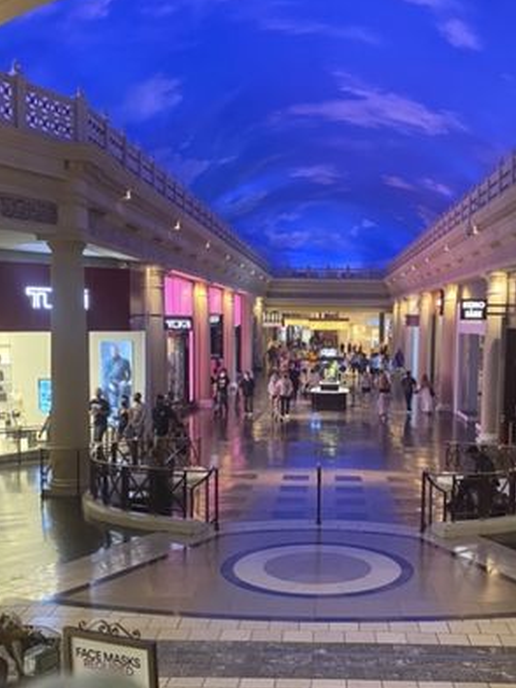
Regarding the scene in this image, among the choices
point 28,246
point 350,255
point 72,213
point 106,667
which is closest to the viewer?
point 106,667

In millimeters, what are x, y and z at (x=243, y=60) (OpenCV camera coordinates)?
(-461, -9429, 28631)

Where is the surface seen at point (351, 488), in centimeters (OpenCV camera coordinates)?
(182, 281, 1593)

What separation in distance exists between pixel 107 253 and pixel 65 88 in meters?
8.61

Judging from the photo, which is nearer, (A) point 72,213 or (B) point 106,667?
(B) point 106,667

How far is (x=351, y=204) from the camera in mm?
58592

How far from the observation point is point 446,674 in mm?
6952

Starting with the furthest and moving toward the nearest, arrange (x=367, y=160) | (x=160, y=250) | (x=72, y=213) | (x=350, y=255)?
1. (x=350, y=255)
2. (x=367, y=160)
3. (x=160, y=250)
4. (x=72, y=213)

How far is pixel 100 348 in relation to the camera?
22.1 metres

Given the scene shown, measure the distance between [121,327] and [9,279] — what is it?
9.28ft

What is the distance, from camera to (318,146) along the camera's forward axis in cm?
4154

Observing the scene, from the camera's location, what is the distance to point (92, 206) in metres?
16.4

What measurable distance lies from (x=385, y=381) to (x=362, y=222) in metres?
28.0

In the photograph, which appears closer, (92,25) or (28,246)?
(28,246)

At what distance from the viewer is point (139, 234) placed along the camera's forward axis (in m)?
20.7

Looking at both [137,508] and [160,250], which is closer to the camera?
[137,508]

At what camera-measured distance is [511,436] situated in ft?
66.6

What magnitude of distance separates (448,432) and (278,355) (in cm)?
2274

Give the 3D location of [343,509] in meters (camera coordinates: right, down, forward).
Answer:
(1.46, 2.84, 14.05)

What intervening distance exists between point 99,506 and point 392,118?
25138 mm

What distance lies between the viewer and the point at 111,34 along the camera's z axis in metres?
24.4

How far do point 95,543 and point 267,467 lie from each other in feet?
22.9

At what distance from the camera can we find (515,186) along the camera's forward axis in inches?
697
